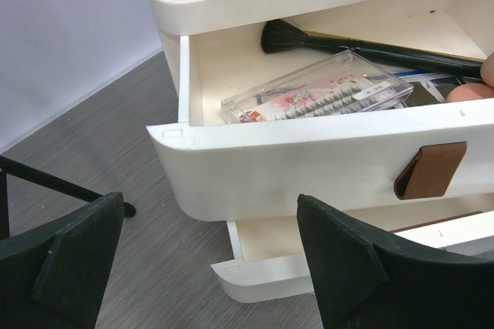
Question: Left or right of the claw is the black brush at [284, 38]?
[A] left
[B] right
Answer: [B]

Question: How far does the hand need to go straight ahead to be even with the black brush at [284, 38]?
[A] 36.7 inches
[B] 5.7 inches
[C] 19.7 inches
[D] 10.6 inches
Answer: [B]

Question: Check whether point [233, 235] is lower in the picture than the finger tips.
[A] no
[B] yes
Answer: [B]

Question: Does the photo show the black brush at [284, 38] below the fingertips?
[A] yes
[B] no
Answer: [B]

